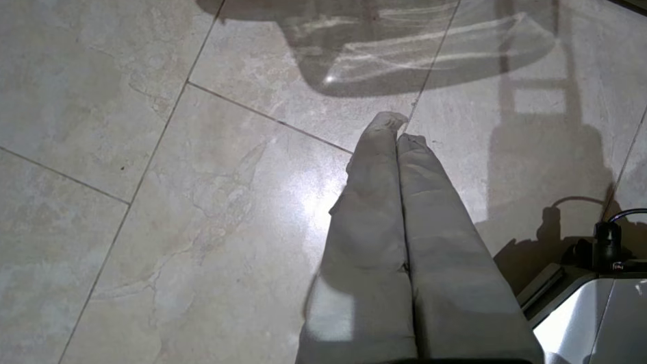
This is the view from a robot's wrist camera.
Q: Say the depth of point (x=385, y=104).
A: 27.6 inches
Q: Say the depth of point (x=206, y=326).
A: 28.1 inches
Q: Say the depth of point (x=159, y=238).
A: 28.5 inches
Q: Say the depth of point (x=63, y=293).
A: 28.8 inches
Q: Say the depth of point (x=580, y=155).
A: 26.7 inches
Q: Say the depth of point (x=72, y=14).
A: 29.2 inches
